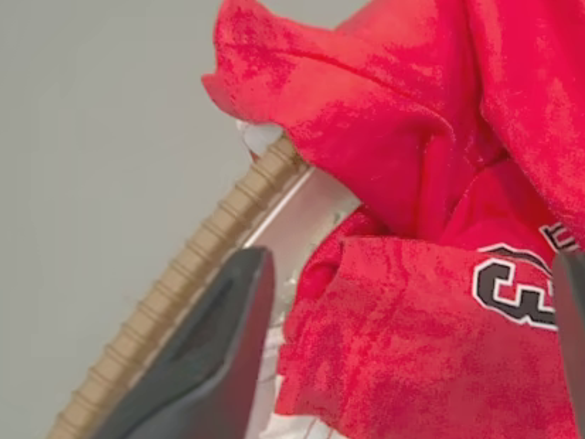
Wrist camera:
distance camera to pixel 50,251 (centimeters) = 39.2
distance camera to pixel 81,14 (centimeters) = 43.3
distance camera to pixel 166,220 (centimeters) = 38.6
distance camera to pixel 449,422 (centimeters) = 19.1
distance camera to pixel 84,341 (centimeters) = 37.3
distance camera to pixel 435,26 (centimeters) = 21.0
